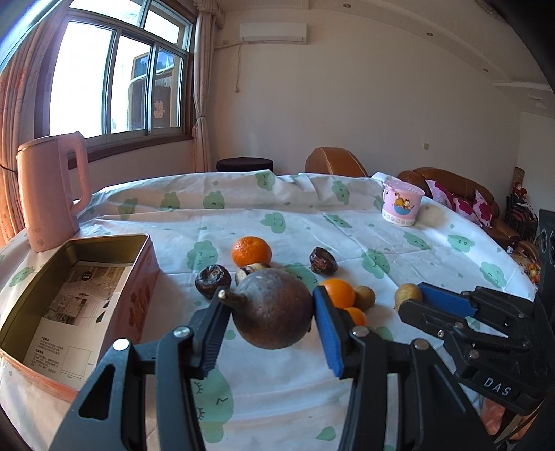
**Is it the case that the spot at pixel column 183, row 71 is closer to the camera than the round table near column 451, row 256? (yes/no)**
No.

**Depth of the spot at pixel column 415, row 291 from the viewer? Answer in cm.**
13.0

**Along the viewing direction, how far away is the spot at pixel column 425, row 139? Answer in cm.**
203.1

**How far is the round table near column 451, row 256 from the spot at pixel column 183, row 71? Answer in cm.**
257.1

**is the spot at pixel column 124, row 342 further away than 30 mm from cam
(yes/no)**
Yes.

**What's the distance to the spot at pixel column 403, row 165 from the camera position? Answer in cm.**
225.4

